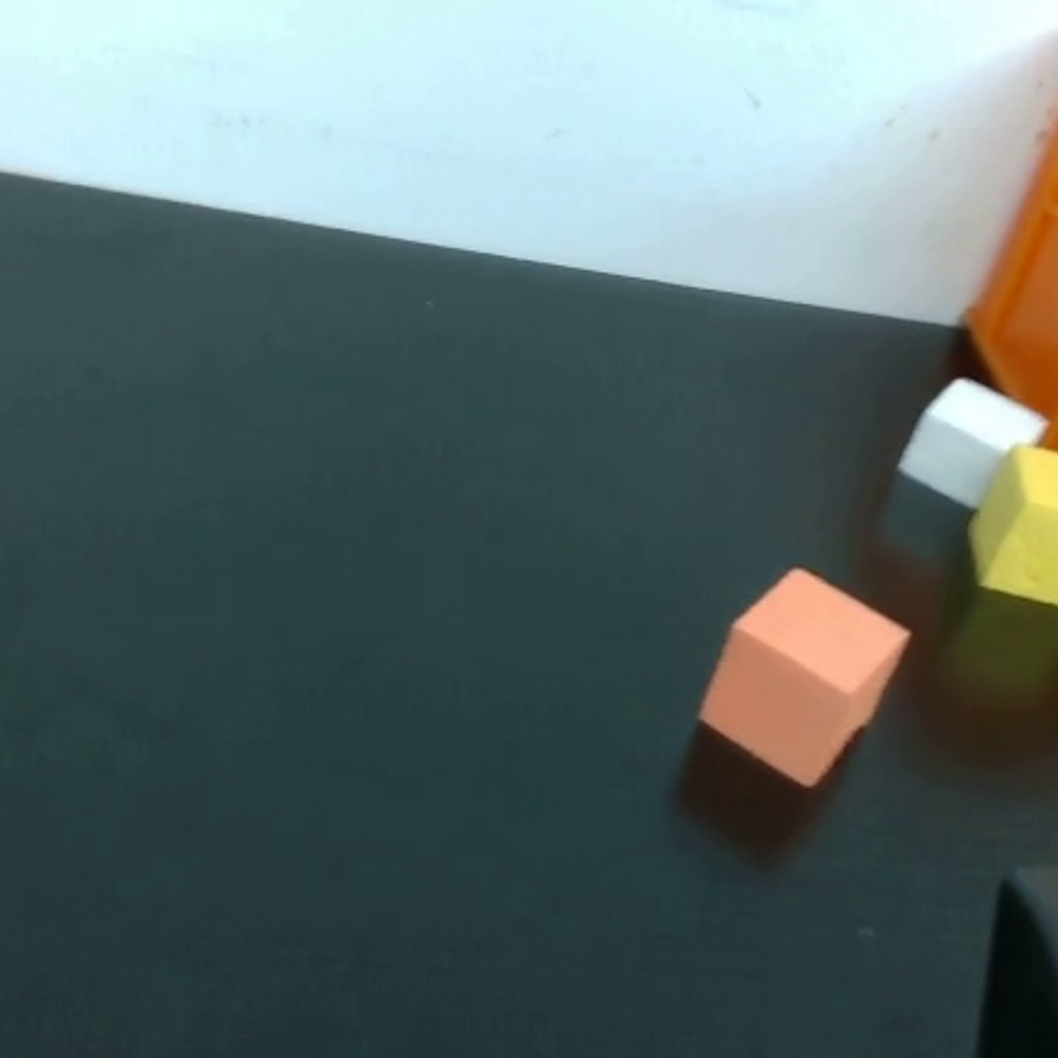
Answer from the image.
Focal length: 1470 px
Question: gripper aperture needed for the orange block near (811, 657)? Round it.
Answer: 0.05 meters

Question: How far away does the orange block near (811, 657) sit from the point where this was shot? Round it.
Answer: 0.39 meters

